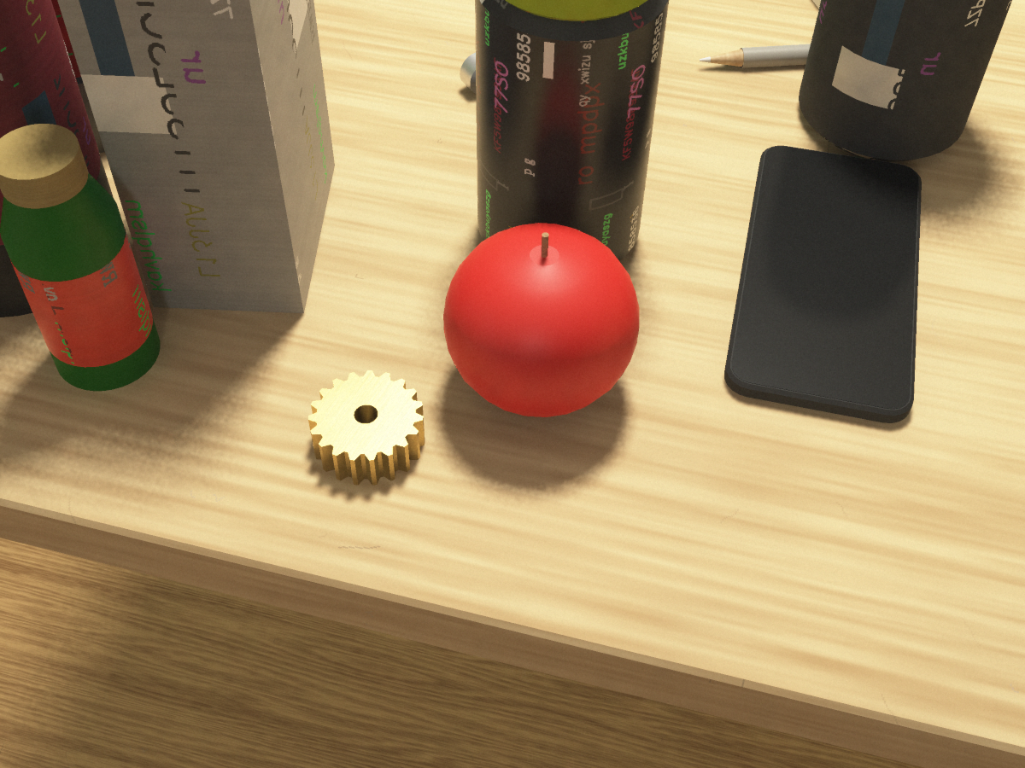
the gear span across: 4.2 centimeters
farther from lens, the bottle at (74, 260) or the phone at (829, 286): the phone
